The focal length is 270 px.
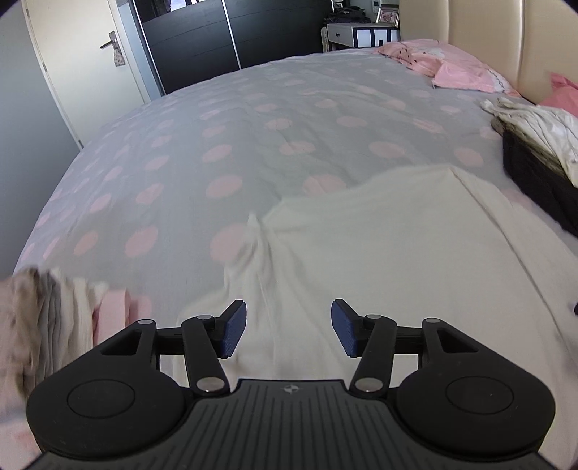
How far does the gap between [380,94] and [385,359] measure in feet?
2.756

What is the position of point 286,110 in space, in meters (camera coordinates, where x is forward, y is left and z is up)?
(0.700, 0.013, 0.370)

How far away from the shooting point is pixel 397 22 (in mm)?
1209

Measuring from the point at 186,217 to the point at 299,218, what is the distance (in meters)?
0.202

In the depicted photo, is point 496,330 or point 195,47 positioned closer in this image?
point 496,330

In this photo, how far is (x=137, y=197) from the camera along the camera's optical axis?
530mm

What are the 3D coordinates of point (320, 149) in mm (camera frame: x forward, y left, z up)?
(530, -61, 190)

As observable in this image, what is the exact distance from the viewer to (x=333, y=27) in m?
1.492

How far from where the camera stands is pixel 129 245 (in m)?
0.426

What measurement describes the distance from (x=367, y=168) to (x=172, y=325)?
407 millimetres

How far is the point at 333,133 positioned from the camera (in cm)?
56.9

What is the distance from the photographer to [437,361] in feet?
0.211

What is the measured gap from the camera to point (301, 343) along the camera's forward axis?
277 millimetres

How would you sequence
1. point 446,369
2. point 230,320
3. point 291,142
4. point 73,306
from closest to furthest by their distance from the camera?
point 446,369
point 230,320
point 73,306
point 291,142

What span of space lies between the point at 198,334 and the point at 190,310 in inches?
10.22

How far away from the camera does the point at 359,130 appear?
0.566 metres

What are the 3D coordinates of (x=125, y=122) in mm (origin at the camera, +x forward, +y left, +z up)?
(1021, 792, 568)

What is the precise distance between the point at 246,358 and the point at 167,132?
2.525 ft

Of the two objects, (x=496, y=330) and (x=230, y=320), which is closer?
(x=230, y=320)

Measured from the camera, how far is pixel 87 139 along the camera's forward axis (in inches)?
73.64

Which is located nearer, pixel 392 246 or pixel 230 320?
pixel 230 320

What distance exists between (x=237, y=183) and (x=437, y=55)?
1093 millimetres

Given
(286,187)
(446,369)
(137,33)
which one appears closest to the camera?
(446,369)
